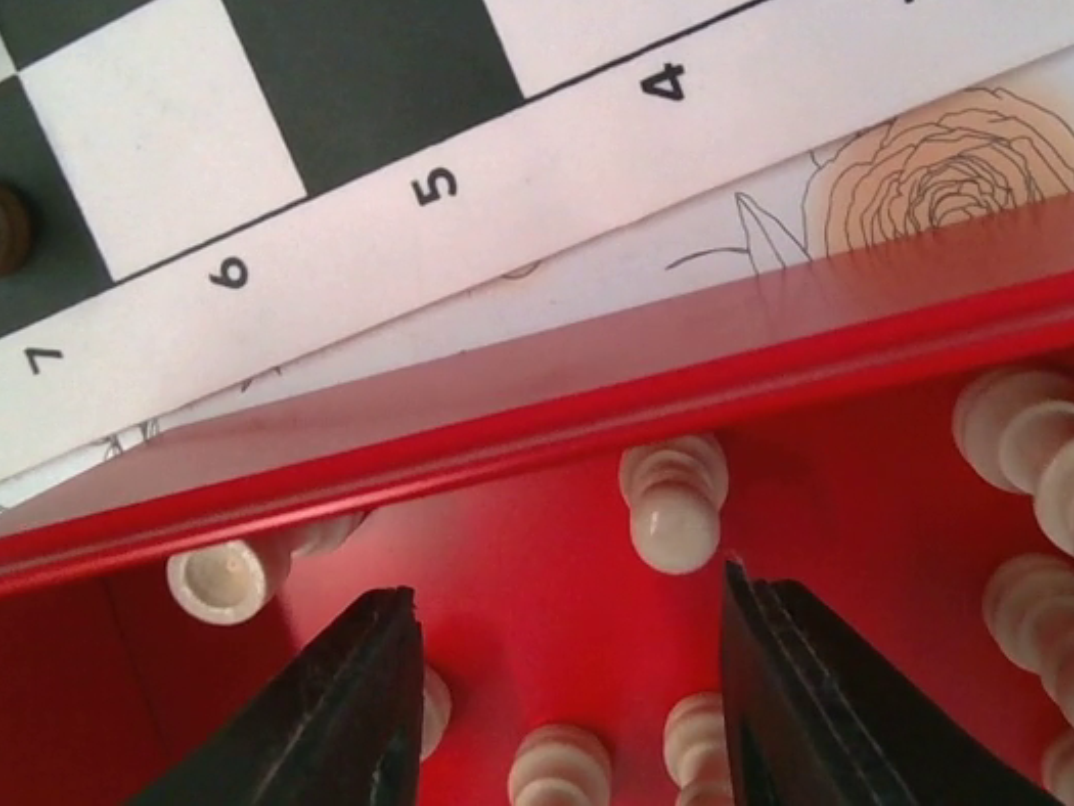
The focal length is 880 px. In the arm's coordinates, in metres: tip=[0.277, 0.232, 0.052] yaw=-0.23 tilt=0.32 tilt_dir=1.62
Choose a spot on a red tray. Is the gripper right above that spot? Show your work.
Red tray: at (15, 678)
Going straight down, the gripper lands at: (615, 507)
Error right in the image ~ -0.085 m
Error up in the image ~ -0.020 m
Image right, in the arm's axes = (cos(yaw), sin(yaw)) = (cos(-0.23), sin(-0.23)) = (0.974, -0.228)
Image up, in the arm's axes = (-sin(yaw), cos(yaw)) = (0.228, 0.974)
Move = error right * image right + error up * image up = -0.085 * (0.974, -0.228) + (-0.020) * (0.228, 0.974) = (-0.087, 0.000) m
Goal = tip + move = (0.277, 0.232) + (-0.087, 0.000) = (0.190, 0.232) m
Length of the move = sqrt((-0.087)**2 + 0.000**2) = 0.087 m
Lined up (within 0.02 m)? 0.087 >= 0.02, so no
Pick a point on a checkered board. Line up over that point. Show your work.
Checkered board: at (340, 60)
Going straight down, the gripper lands at: (615, 507)
Error right in the image ~ -0.041 m
Error up in the image ~ 0.069 m
Image right, in the arm's axes = (cos(yaw), sin(yaw)) = (cos(-0.23), sin(-0.23)) = (0.974, -0.228)
Image up, in the arm's axes = (-sin(yaw), cos(yaw)) = (0.228, 0.974)
Move = error right * image right + error up * image up = -0.041 * (0.974, -0.228) + 0.069 * (0.228, 0.974) = (-0.024, 0.077) m
Goal = tip + move = (0.277, 0.232) + (-0.024, 0.077) = (0.253, 0.309) m
Length of the move = sqrt((-0.024)**2 + 0.077**2) = 0.081 m
Lined up to begin with (within 0.02 m)? 0.081 >= 0.02, so no
